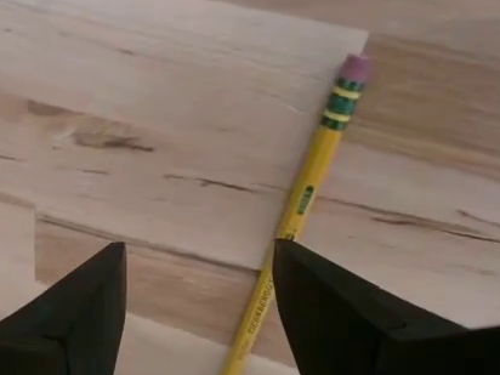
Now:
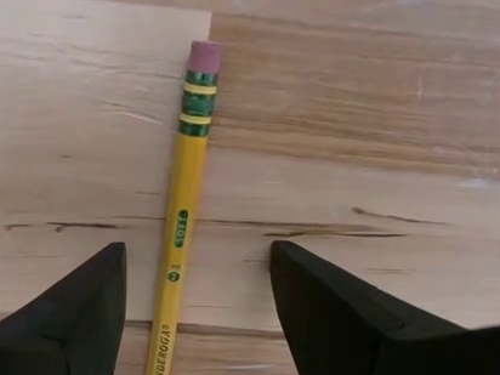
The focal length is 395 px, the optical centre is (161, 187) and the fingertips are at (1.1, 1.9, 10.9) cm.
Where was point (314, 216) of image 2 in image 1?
[420, 211]
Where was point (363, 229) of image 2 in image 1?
[464, 230]
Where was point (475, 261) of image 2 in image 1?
out of view
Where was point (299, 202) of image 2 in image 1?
[409, 196]
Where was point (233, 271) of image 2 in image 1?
[336, 243]
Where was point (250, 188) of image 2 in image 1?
[369, 178]
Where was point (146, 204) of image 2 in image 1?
[279, 177]
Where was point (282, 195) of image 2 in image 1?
[395, 189]
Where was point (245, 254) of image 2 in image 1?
[351, 231]
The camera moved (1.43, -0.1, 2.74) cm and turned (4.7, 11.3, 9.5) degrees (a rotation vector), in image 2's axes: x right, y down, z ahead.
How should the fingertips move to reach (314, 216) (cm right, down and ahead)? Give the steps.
Same point in image 1: (420, 211)
Lens distortion: small, but there's too little parallax to triangulate reliably
Estimated depth ≈ 9.3 cm
Right of the camera = (x - centre x) * depth / focal length = (314 - 161) * 9.3 / 395 = 3.6 cm
Down from the camera = (y - centre y) * depth / focal length = (216 - 187) * 9.3 / 395 = 0.7 cm
Offset = (right, down, depth) - fingertips = (3.6, 0.7, 9.3) - (1.1, 1.9, 10.9) = (2.5, -1.2, -1.6) cm
If I closed now, would that point be between the fingertips? maybe
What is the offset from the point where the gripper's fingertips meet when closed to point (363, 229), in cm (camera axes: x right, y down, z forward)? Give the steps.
Same point in image 1: (464, 230)
Lens distortion: small
With the camera's turn undone = (464, 230) rotated by (-4.7, -11.3, -9.5) degrees = (362, 217)
Shift in y = 217 - 229 = -12 px
Pixels from centre = 217 - 187 = 30 px
Depth = (focal length * move down - pixels from centre * move ahead) / shift = (395 * (-0.1) - 30 * 2.74) / (-12) = (-39.5 - 82.2) / (-12) = -121.7 / (-12) = 10.1 cm
Right of the camera = (x - centre x) * depth / focal length = (363 - 161) * 10.1 / 395 = 5.2 cm
Down from the camera = (y - centre y) * depth / focal length = (229 - 187) * 10.1 / 395 = 1.1 cm
Offset = (right, down, depth) - fingertips = (5.2, 1.1, 10.1) - (1.1, 1.9, 10.9) = (4.1, -0.8, -0.8) cm
If I closed now, would that point be between the fingertips? maybe
